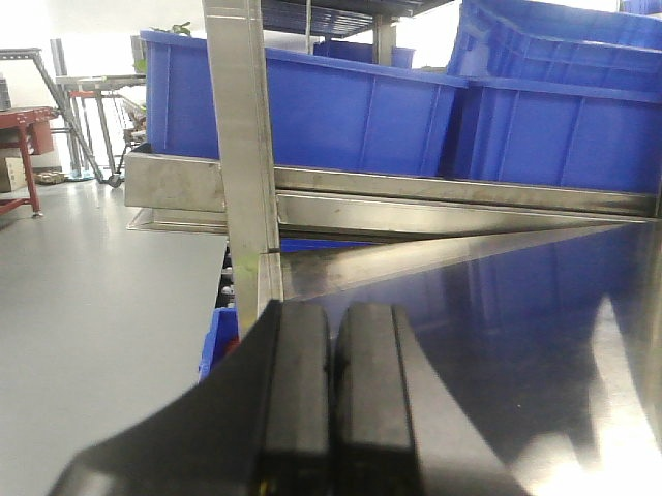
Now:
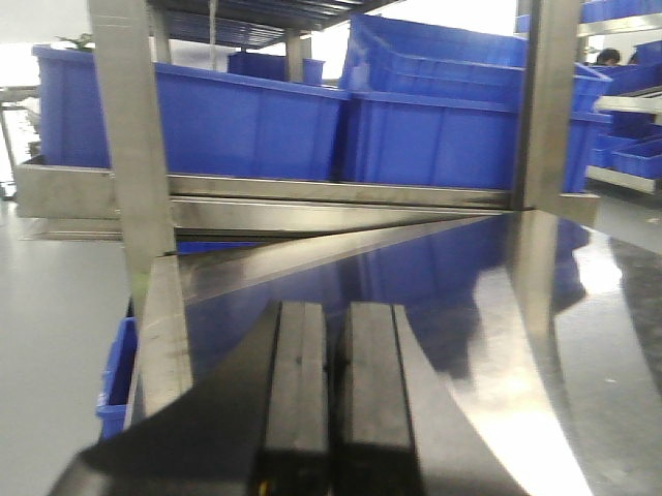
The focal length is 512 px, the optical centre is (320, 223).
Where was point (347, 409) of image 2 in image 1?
on the gripper
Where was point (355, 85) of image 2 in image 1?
[469, 71]
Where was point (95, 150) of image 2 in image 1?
[198, 140]
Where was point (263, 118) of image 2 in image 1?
[372, 107]
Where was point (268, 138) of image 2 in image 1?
[375, 130]
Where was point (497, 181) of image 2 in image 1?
[637, 183]
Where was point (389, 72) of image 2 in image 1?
[516, 56]
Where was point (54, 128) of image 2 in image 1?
[161, 116]
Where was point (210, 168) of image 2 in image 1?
[313, 161]
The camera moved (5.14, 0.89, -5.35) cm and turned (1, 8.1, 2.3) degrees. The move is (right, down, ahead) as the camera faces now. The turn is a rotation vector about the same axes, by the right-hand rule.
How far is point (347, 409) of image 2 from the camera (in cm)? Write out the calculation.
Match in image 1: it moves with the camera, so can't triangulate
Depth by eye ~ 8.0 cm
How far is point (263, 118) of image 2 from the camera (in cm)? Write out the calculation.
Match in image 1: (372, 107)
Lens distortion: small
With the camera's turn undone = (372, 107) rotated by (-1, -8.1, -2.3) degrees = (295, 116)
Parallax in x = 295 - 263 = 32 px
Pixels from centre = 295 - 320 = -25 px
Depth = (focal length * move right - pixels from centre * move ahead) / parallax = (512 * 5.14 - (-25) * (-5.35)) / 32 = (2631.68 - 133.75) / 32 = 2497.93 / 32 = 78.1 cm
